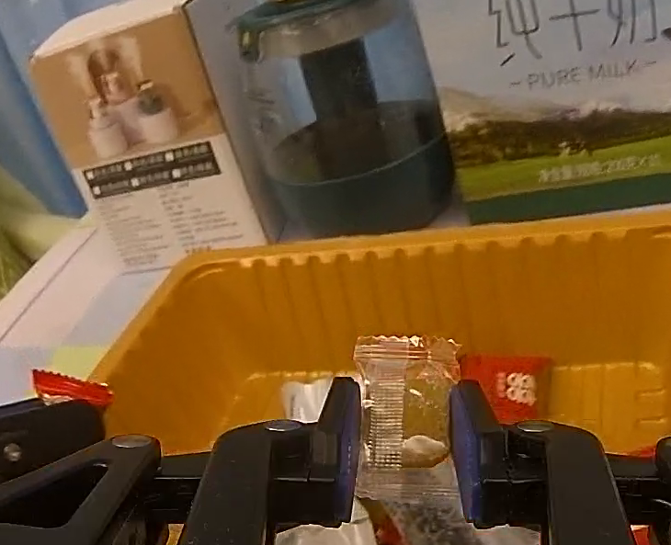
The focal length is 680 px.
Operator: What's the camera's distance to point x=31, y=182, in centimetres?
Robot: 131.9 centimetres.
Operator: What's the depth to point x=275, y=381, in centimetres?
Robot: 36.3 centimetres.
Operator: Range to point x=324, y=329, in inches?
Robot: 13.6 inches.
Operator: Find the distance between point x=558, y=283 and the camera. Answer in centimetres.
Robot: 28.8 centimetres.
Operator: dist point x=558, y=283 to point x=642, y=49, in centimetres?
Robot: 15.0 centimetres.
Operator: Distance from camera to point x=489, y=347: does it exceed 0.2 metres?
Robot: Yes.
